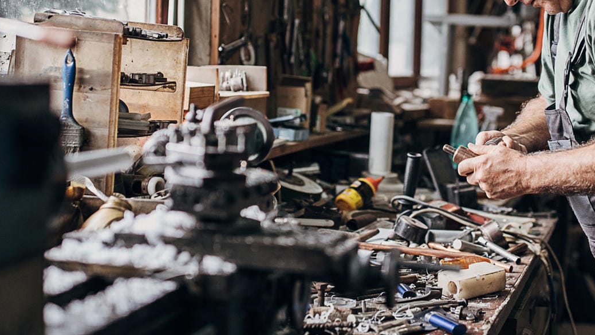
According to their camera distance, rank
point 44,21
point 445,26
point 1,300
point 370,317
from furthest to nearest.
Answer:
point 445,26
point 44,21
point 370,317
point 1,300

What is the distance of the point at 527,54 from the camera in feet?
23.4

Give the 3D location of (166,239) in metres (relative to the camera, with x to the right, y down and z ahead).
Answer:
(-0.17, 0.09, 1.07)

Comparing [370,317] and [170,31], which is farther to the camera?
[170,31]

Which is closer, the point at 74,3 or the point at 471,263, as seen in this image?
the point at 471,263

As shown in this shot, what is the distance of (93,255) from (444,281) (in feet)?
2.93

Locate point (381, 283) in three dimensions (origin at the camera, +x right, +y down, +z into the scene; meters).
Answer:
(0.12, 0.16, 1.13)

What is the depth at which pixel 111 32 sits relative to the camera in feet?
6.32

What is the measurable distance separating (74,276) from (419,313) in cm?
78

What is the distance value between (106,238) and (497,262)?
1166mm

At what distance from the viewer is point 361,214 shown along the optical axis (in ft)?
8.30

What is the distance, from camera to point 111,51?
6.20ft

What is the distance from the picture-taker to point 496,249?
2131mm

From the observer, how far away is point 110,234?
116cm

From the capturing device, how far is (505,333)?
75.3 inches

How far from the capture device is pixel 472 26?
6.89 m

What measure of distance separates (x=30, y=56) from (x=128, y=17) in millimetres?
800

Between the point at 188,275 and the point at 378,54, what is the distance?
4125 millimetres

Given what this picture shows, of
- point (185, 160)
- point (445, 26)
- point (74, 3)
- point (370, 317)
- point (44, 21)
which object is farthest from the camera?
point (445, 26)

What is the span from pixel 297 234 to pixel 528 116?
4.30ft

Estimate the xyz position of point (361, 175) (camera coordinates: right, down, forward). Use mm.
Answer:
(263, 31, 3271)

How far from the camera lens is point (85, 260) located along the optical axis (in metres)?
1.09

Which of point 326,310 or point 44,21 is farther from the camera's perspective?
point 44,21
